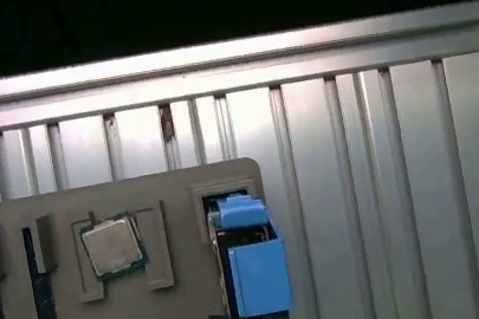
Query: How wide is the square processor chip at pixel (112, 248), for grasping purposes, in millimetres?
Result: About 34 millimetres, judging by the image.
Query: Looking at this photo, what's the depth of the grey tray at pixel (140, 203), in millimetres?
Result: 317 millimetres from the camera.
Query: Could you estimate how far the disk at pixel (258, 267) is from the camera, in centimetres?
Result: Maybe 17.1 centimetres.
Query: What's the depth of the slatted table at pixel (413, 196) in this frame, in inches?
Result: Looks like 13.1 inches.
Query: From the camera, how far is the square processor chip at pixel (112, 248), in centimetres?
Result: It's 30.8 centimetres away.
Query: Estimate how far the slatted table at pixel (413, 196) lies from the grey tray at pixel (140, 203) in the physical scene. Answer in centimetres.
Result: About 19.3 centimetres apart.
